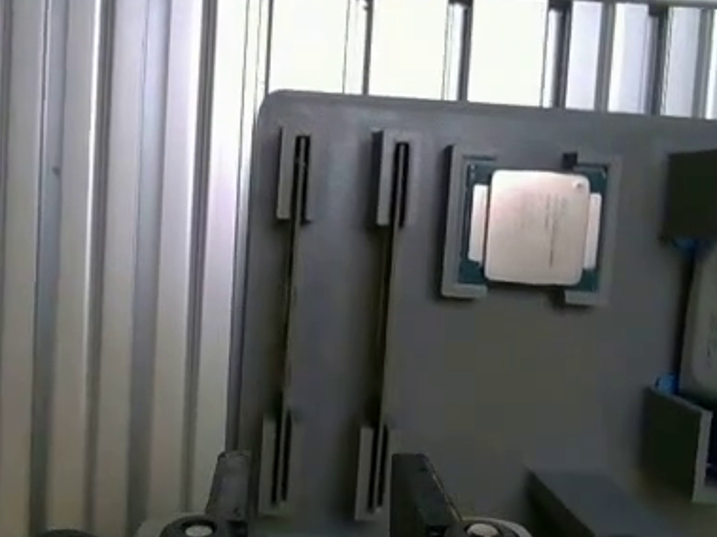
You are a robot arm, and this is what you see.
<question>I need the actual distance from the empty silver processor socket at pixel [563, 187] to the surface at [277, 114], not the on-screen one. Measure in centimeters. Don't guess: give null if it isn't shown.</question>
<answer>null</answer>
<question>Give a pixel on a grey holder, and its distance along the optical axis in centimeters. Don't guess: give null if it isn't shown.</question>
<answer>[509, 405], 30.6 cm</answer>
<question>Locate the CPU with one point. Don't guess: give null if it isn't shown.</question>
<answer>[538, 227]</answer>
<question>What's the z-distance of the surface at [430, 379] from the camera? Measure in centimeters.</question>
<answer>30.0 cm</answer>
<question>How far back from the lens is the surface at [12, 322]? Measure in centimeters.</question>
<answer>28.4 cm</answer>
